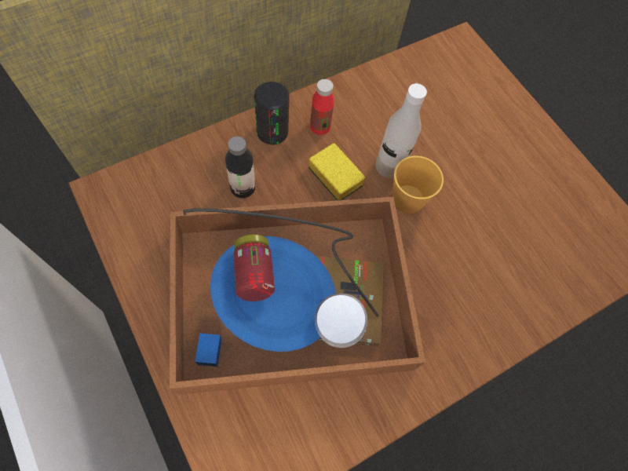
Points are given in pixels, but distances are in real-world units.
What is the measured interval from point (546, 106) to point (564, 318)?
53.53 inches

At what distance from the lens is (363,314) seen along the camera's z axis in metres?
0.820

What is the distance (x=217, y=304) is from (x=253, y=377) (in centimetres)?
13.0

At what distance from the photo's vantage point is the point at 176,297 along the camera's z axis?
839 mm

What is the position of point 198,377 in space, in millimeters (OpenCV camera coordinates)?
(-192, 237, 855)

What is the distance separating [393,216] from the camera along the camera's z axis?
3.016 ft

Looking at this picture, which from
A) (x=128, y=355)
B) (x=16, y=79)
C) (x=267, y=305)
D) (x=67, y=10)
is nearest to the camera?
(x=267, y=305)

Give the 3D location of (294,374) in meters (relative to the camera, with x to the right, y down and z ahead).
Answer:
(-0.030, 0.217, 0.795)

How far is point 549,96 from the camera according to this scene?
2051 millimetres

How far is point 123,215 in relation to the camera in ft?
3.179

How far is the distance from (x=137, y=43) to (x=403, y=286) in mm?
740

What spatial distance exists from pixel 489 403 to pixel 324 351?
0.893 m

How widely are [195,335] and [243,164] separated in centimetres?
30.9

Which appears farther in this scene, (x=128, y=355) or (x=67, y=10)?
(x=128, y=355)

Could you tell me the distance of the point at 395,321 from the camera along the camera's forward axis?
91.4cm

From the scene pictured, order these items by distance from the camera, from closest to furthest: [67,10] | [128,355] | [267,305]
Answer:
[267,305]
[67,10]
[128,355]

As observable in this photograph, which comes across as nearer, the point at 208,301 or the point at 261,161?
the point at 208,301

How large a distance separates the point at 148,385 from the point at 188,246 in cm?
74.6

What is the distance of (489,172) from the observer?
41.71 inches

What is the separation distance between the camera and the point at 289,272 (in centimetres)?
90.9

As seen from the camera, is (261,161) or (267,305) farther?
(261,161)

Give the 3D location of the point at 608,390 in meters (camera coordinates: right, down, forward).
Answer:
(0.914, 0.481, 1.587)

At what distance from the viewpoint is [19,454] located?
671 mm
